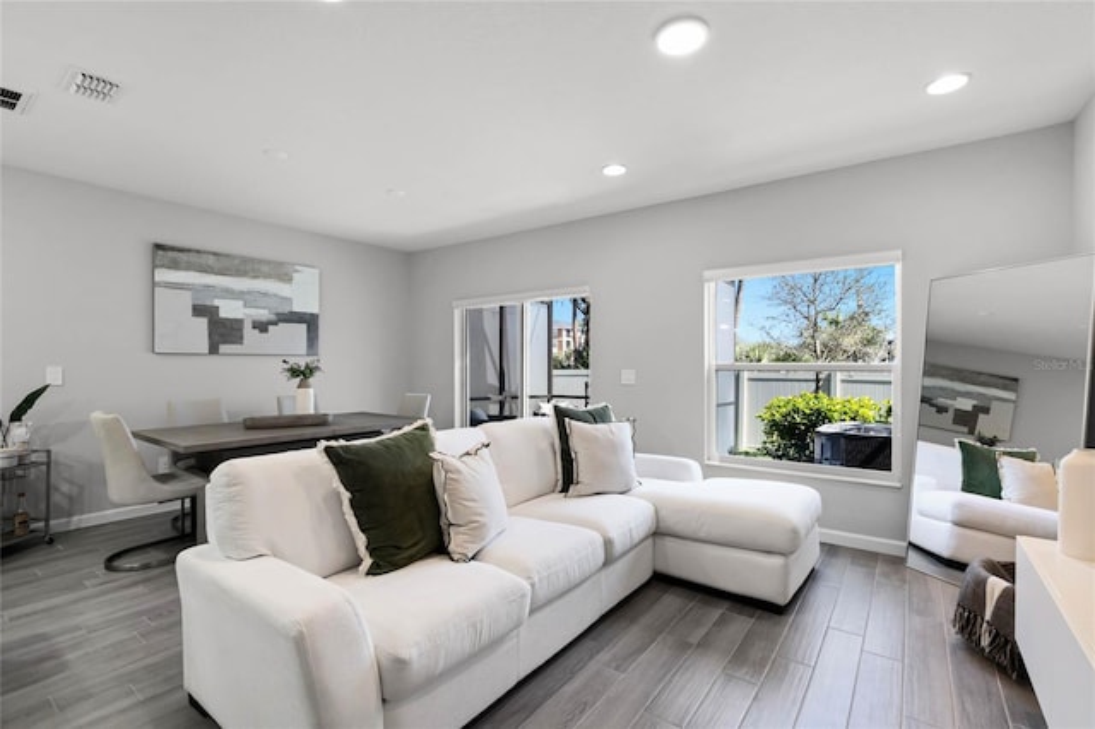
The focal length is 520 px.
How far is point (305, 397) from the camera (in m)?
4.06
